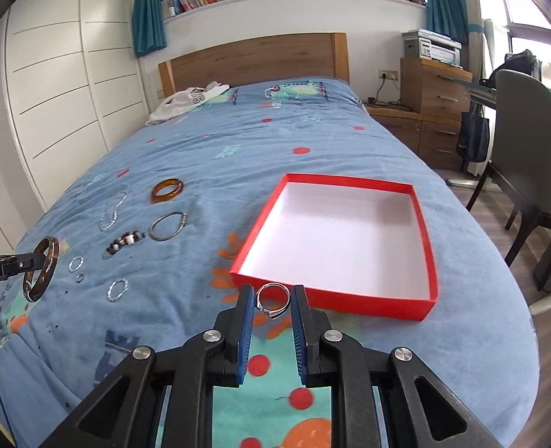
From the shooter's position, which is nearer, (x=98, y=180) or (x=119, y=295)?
(x=119, y=295)

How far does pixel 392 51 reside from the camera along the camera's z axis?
1.296 metres

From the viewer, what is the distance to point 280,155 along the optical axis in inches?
21.11

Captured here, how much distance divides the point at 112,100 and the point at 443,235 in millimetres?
2110

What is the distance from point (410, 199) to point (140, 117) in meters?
2.241

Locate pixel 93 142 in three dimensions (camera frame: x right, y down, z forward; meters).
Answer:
(-1.289, -0.597, 1.196)

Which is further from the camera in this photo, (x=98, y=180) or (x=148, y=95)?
(x=148, y=95)

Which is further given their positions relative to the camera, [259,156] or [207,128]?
[207,128]

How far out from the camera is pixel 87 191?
1.860ft

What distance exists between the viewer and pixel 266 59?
1.459 m

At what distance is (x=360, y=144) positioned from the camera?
563 mm

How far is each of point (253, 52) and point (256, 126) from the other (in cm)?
118.2

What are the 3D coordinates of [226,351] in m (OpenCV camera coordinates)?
(-0.017, 0.045, 0.071)

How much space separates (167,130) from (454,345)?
128.7 centimetres

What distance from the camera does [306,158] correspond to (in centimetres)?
49.9

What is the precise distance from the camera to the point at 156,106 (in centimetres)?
181.2

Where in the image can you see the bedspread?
(192, 134)

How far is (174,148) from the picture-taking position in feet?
2.296

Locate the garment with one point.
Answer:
[188,100]
